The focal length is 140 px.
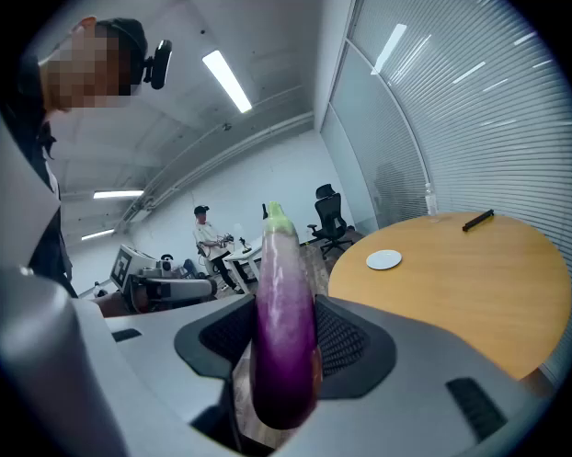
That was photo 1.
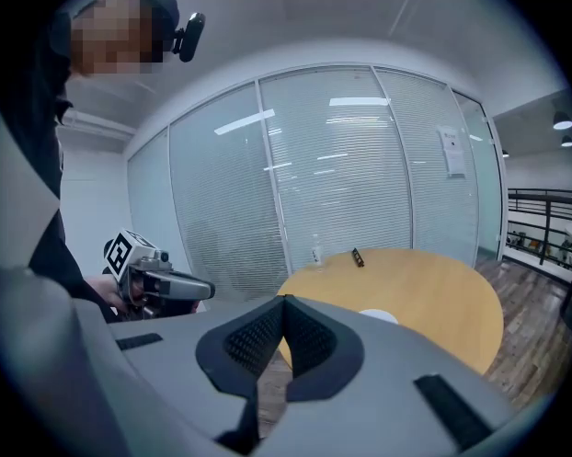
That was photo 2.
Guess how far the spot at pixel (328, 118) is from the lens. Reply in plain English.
3 ft, roughly.
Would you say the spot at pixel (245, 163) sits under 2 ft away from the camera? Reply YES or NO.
NO
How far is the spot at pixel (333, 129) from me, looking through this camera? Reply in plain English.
It's about 3 ft away.
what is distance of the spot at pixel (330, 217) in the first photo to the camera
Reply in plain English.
The spot at pixel (330, 217) in the first photo sits about 7 ft away.
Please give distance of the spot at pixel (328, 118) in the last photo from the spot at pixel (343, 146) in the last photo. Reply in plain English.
Roughly 1 ft in a straight line.
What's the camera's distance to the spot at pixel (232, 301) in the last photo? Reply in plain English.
Estimated at 4 ft.
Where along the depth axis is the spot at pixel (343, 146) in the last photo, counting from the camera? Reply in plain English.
The spot at pixel (343, 146) in the last photo sits about 3 ft away.
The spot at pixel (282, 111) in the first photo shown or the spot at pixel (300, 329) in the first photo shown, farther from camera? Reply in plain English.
The spot at pixel (282, 111) in the first photo shown is deeper.
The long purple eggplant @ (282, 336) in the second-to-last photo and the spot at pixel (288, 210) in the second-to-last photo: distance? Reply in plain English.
11 ft
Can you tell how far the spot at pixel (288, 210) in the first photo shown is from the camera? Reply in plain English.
11 ft or so.
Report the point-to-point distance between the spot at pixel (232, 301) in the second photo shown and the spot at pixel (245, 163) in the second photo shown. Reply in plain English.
Roughly 4 ft in a straight line.
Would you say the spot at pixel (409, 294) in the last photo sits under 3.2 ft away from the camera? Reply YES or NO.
YES
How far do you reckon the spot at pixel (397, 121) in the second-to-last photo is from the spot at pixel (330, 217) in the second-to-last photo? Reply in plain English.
Straight line: 5 ft.
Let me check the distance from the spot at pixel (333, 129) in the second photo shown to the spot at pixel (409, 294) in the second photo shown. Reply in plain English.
Straight line: 4 ft.
